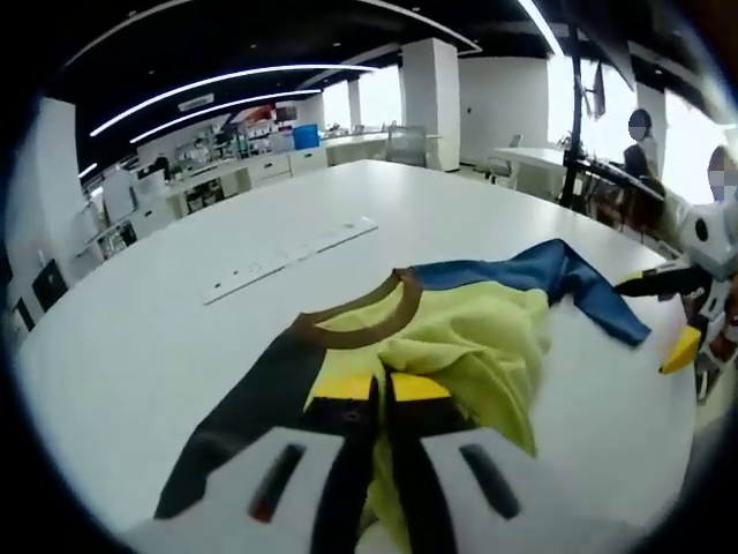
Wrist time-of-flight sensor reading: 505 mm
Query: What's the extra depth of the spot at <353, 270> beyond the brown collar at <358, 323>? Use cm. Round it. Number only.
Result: 8
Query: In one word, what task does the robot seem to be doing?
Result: Folding
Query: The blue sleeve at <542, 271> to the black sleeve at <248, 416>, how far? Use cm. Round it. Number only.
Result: 33
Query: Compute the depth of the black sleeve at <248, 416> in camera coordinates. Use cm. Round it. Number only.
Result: 14
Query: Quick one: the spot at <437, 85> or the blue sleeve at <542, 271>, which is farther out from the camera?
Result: spot at <437, 85>
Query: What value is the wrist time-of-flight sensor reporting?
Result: 505 mm
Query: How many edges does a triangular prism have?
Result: Nine edges
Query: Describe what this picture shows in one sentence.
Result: A gripper with yellow-tipped jaws is over a yellow-green shirt with one dark sleeve and one blue sleeve, lying on a white table in an office-like room.
